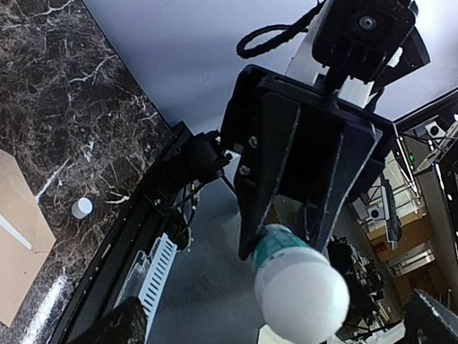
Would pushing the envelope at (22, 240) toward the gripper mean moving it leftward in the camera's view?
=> No
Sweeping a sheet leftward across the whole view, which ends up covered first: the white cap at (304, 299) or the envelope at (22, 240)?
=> The white cap
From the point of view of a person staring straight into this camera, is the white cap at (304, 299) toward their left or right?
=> Left
